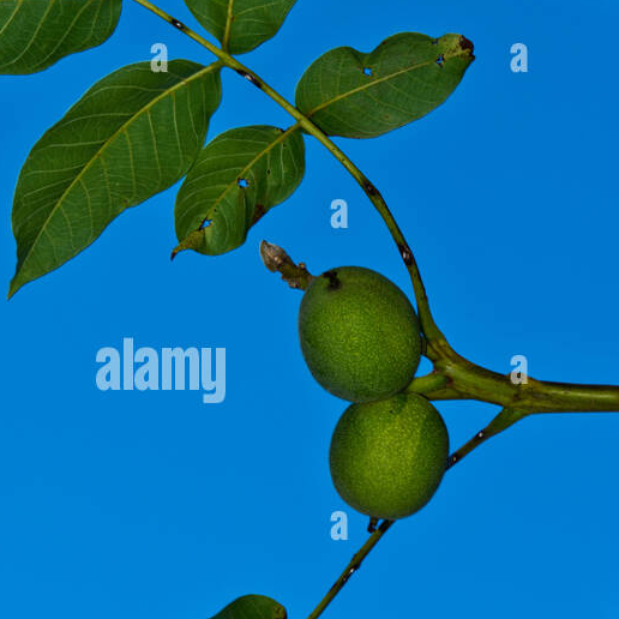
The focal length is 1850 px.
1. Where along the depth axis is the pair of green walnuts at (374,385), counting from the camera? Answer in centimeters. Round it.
Somewhere near 66 cm.
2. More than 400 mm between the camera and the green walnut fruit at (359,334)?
yes
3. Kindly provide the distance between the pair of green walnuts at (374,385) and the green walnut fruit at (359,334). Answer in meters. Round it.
roughly 0.02 m
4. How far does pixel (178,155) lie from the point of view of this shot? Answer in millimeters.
Its depth is about 658 mm.
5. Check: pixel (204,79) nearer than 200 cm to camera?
yes
